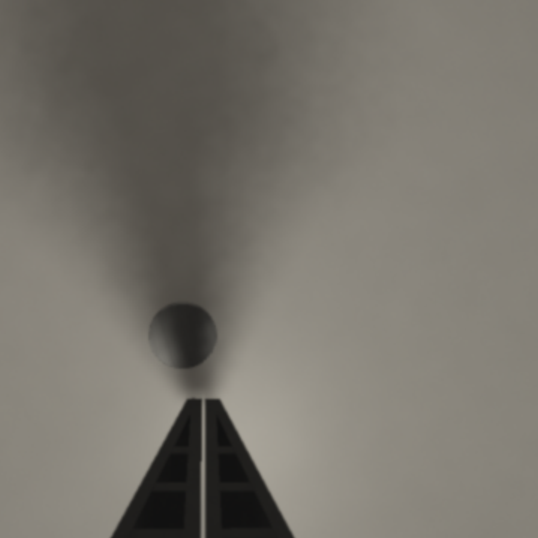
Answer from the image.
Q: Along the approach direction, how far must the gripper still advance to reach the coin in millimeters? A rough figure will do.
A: 15 millimeters forward.
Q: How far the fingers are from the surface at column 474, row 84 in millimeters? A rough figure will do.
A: approx 117 millimeters
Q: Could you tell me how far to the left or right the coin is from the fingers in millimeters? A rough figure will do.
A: 6 millimeters left or so.
